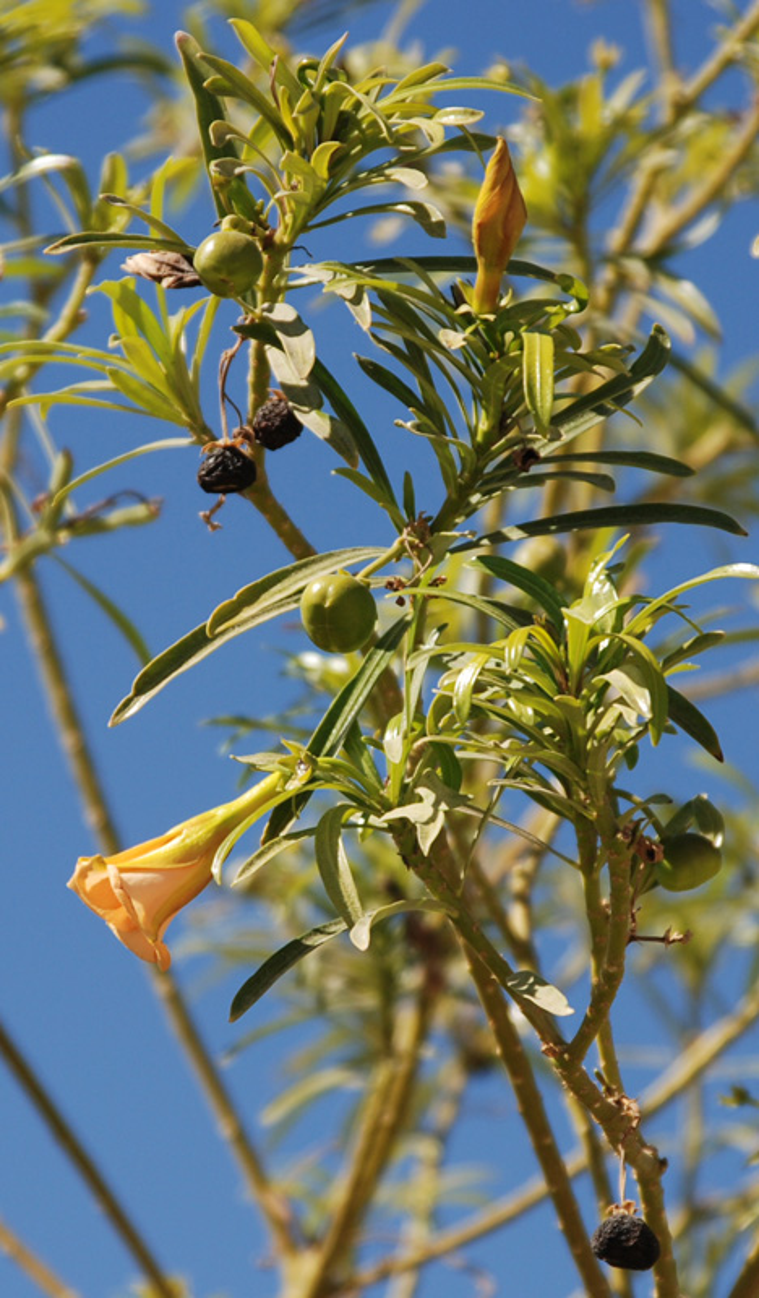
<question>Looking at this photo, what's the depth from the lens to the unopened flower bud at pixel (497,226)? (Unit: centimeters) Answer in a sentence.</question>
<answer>The unopened flower bud at pixel (497,226) appears at a camera distance of 78.5 cm.</answer>
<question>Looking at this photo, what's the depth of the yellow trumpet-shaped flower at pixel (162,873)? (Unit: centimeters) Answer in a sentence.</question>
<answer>The yellow trumpet-shaped flower at pixel (162,873) appears at a camera distance of 76.3 cm.</answer>
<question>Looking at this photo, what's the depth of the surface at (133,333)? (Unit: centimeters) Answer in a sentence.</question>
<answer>The surface at (133,333) appears at a camera distance of 84.3 cm.</answer>
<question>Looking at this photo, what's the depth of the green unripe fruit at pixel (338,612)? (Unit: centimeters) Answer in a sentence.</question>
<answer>The green unripe fruit at pixel (338,612) appears at a camera distance of 75.5 cm.</answer>
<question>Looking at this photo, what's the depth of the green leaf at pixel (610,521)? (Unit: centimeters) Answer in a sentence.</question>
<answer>The green leaf at pixel (610,521) appears at a camera distance of 79.2 cm.</answer>
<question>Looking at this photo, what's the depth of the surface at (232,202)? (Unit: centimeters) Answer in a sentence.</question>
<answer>The surface at (232,202) appears at a camera distance of 81.0 cm.</answer>
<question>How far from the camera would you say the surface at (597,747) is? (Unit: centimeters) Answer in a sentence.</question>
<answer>Along the camera's viewing axis, the surface at (597,747) is 74.5 cm out.</answer>
